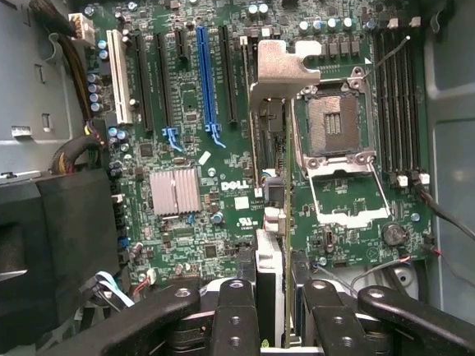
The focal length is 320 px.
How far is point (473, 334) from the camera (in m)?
0.080
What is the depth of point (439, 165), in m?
0.300
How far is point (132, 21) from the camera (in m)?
0.306
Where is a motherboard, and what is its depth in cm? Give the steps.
Position in the image: (197, 163)
Edges: (110, 135), (424, 104)
Apparent size = sqrt((424 - 110)**2 + (135 - 104)**2) = 316 px
Real size ~ 30.3 cm
Depth = focal length * real size / apparent size = 320 * 30.3 / 316 = 30.7 cm
